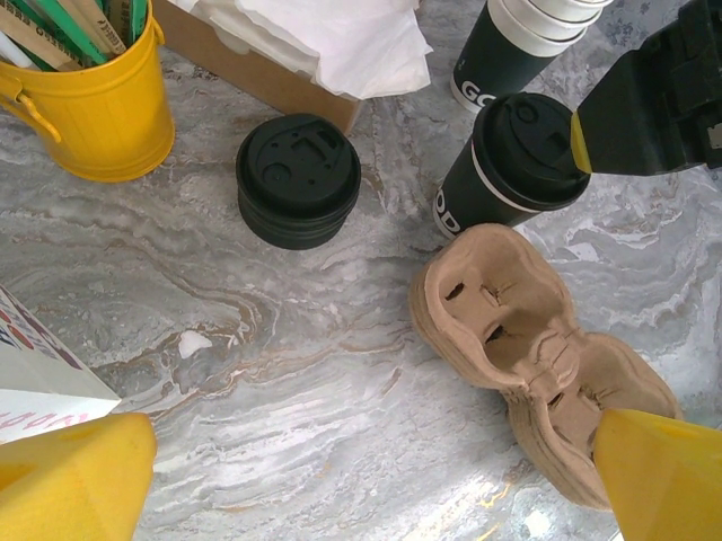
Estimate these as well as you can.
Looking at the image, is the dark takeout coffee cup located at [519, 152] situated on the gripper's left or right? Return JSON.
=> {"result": "right"}
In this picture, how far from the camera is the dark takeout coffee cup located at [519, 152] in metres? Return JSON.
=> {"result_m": 0.282}
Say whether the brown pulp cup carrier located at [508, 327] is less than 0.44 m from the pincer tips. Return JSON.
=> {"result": true}
